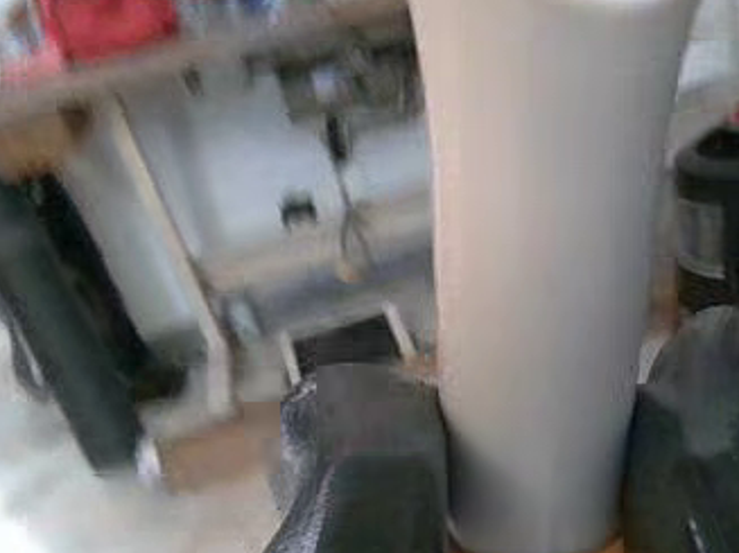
measured depth of the broom handle at (x=518, y=276):
7.8 cm
measured depth of the point at (x=577, y=220):
7.4 cm
camera depth of the point at (x=615, y=527):
9.4 cm
the point at (x=538, y=141) depth from viewpoint:
7.1 cm
the broom handle at (x=518, y=276) / the point at (x=538, y=141) distance:
1.2 cm
